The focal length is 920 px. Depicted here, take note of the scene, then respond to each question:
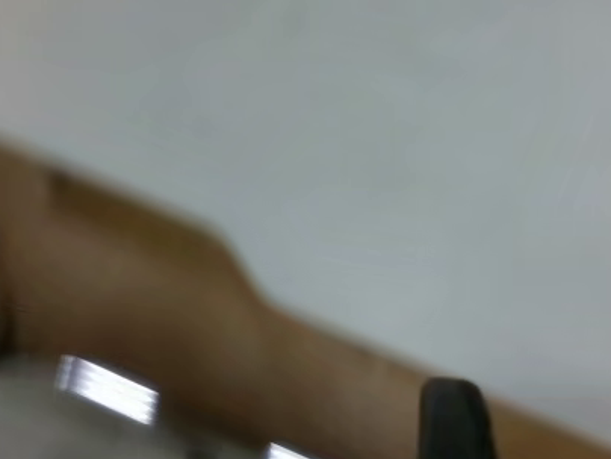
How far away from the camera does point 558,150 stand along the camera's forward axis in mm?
509

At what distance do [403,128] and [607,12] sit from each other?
0.432ft

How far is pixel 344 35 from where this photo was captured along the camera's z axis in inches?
21.04

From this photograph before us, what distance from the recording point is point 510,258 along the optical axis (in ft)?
1.65

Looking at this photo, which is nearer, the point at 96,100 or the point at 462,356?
the point at 462,356

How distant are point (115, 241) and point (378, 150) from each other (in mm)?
177

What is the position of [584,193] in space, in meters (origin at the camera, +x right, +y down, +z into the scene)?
(0.153, -0.020, 0.504)

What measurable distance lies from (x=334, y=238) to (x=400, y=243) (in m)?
0.04

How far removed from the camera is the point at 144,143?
0.54 m

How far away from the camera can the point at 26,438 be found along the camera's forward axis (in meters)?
0.73

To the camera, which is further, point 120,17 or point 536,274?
point 120,17

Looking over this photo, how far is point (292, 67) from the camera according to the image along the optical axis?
1.758 feet

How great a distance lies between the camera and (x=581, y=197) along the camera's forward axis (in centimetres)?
50.4

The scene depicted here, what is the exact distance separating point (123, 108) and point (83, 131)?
2.7 cm

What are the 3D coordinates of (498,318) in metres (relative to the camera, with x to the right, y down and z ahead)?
(0.104, 0.048, 0.499)

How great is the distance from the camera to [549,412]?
19.18 inches

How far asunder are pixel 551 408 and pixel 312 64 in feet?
0.76

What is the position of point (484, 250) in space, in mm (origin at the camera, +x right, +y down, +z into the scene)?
(98, 12, 505)

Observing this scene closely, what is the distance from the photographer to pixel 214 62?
54.2cm

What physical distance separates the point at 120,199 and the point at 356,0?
0.18m
